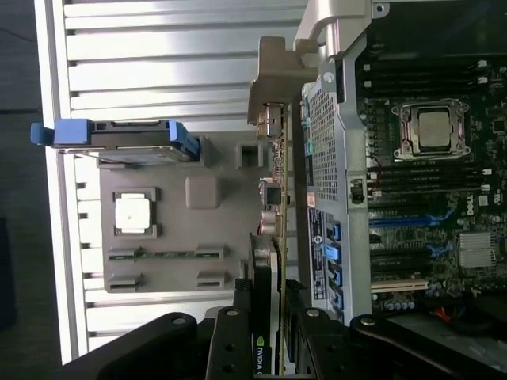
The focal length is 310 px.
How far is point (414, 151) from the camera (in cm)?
39.3
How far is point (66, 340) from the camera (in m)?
0.415
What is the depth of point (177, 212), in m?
0.408
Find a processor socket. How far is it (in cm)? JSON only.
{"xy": [432, 128], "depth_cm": 39.3}
